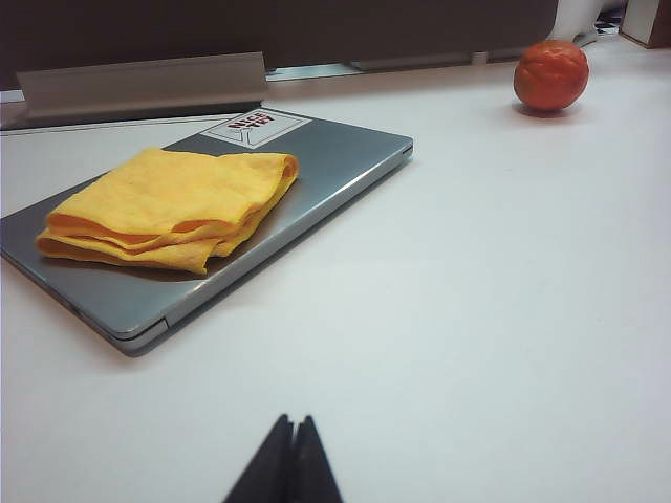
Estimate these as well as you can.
So how far away from us is the closed laptop at (337, 157) in this picture? A rough figure will do. Write numbers in words.
Forty-six centimetres.
From the camera, how far is the yellow rag at (173, 206)? A rough figure will do. Write numbers in words.
Thirty-five centimetres.
How far apart are the orange fruit at (552, 75) and the yellow rag at (173, 206) in real space, point to point? A rough figure will do. Write numbers in words.
Forty-two centimetres.
Estimate how far from the lens the orange fruit at (552, 75) is. A rough figure will do. Write numbers in words.
Fifty-two centimetres.
What's the depth to the spot at pixel (523, 275)? A rough figure will do. Write numbers in words.
Thirty-two centimetres.
The spot at pixel (83, 43) and the closed laptop at (337, 157): distance? A rough figure will do. Write numbers in words.
Fifty centimetres.
how far is it the spot at pixel (362, 57) to the spot at pixel (85, 145)
A rough figure will do. Write numbers in words.
Forty-one centimetres.
